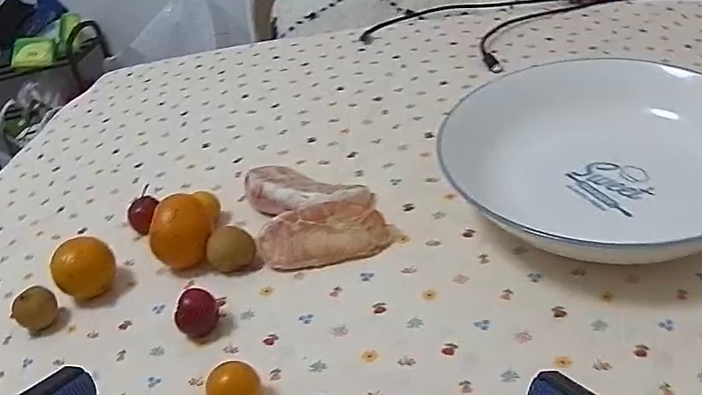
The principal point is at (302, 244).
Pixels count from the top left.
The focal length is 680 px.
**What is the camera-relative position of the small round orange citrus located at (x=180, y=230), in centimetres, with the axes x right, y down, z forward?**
-7.3, 1.0, 37.8

